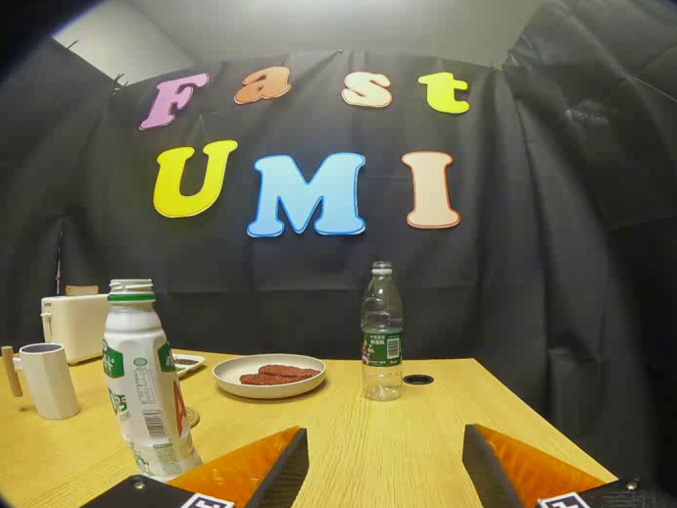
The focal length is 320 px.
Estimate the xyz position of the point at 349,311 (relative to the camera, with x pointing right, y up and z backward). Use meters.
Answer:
(0.028, -0.182, -0.879)

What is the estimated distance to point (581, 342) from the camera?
590 millimetres

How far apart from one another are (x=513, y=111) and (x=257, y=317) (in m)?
1.159

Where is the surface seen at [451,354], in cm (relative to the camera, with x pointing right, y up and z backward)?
(31.4, -32.0, -82.0)

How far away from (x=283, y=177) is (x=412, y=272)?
520mm

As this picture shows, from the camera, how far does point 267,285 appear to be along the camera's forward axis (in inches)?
35.91

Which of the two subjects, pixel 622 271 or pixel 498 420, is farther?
pixel 622 271

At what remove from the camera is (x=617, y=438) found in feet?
1.356

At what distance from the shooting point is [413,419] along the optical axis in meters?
0.334

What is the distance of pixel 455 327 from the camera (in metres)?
0.835

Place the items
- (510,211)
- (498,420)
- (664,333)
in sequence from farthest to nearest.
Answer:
(510,211), (664,333), (498,420)

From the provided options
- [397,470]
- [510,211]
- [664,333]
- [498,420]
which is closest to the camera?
[397,470]

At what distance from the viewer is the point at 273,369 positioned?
54.8cm

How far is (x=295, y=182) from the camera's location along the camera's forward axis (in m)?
0.973

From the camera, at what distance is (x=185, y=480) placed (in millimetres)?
76

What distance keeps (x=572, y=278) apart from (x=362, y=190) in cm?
65.6

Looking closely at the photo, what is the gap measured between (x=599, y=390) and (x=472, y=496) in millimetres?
659

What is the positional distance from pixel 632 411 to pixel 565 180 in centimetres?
72.4

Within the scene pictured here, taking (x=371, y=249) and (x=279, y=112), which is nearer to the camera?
(x=371, y=249)

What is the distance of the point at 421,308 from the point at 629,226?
0.615m

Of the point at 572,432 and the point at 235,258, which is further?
the point at 235,258

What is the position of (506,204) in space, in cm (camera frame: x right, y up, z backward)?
(48.9, 18.8, -86.3)

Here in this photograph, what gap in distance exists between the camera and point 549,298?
716 mm
